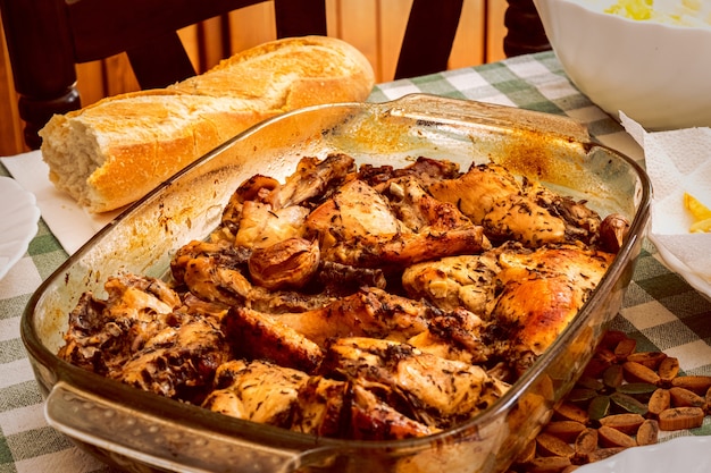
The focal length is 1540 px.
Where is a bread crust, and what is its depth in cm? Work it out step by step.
Pixel: (192, 118)
Edge pixels: (49, 175), (360, 52)
Size in the image = sqrt((360 - 49)^2 + (175 - 52)^2) = 334 px
Physical size: about 22.0 cm
Distance from the camera = focal length * physical size / size in the image = 1540 * 22.0 / 334 = 101.4 cm
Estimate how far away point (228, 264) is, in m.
0.808
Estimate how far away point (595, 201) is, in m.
0.883
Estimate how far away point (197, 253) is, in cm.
81.7
